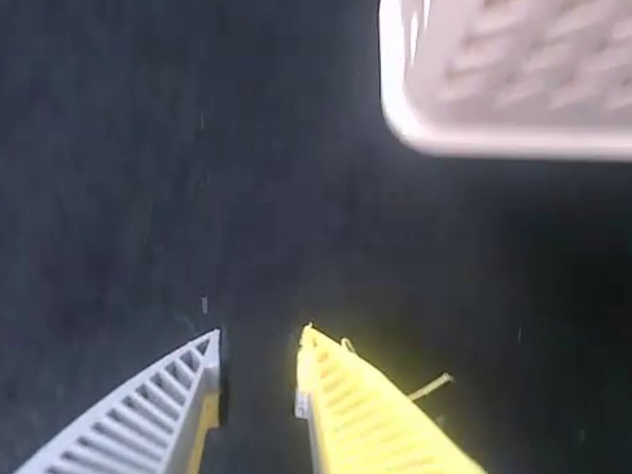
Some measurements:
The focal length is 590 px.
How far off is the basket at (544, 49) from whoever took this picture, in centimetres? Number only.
15.1

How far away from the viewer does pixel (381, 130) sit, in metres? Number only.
0.193

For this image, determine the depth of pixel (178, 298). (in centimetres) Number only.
17.3

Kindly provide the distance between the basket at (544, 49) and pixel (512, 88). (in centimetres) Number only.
2.0

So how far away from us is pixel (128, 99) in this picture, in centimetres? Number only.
19.1

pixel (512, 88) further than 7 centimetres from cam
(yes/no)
Yes

